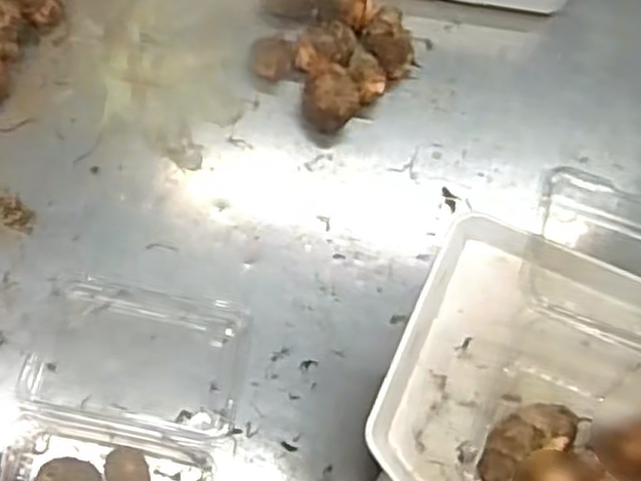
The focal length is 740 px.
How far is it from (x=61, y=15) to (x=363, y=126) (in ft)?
1.04

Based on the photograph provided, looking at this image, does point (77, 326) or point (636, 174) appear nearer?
point (77, 326)

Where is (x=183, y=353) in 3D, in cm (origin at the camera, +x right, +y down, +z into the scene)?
(-11.7, 9.6, 61.8)

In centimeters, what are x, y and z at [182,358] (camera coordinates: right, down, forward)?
(-11.8, 10.0, 61.7)

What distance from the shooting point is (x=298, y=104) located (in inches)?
29.23

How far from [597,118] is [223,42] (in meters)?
0.37

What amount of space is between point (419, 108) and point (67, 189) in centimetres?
34.8

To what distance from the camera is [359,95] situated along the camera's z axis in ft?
2.41

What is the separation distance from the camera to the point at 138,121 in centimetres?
70.0

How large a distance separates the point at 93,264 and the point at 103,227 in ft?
0.12

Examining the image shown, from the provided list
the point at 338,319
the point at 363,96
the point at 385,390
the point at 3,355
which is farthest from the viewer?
the point at 363,96

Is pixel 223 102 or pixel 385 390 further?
pixel 223 102

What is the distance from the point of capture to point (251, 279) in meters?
0.66

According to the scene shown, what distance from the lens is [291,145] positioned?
728mm

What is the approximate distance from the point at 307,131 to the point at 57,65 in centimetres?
25.0

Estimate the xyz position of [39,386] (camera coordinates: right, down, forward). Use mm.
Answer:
(-230, 119, 573)

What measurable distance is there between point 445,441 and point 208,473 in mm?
189

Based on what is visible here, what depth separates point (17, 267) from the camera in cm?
62.1

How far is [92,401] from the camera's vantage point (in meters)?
0.58

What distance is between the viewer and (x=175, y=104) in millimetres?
712

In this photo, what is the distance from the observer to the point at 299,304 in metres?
0.66

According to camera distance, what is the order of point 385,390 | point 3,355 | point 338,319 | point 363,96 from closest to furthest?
point 385,390 < point 3,355 < point 338,319 < point 363,96

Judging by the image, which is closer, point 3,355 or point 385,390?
point 385,390
